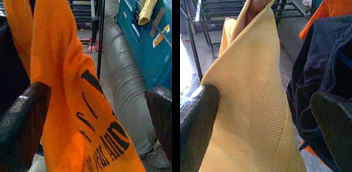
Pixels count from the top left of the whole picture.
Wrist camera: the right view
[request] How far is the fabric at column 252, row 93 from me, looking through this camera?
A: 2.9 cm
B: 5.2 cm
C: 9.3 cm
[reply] C
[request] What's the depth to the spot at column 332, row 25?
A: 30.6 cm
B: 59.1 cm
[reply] A
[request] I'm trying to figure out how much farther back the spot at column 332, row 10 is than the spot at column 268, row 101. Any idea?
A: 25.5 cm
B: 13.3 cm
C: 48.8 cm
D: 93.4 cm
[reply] A
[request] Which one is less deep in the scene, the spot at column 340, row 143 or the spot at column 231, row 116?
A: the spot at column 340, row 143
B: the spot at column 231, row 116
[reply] A
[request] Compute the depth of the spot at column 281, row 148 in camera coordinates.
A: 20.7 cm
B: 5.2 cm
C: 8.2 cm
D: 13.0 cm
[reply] C
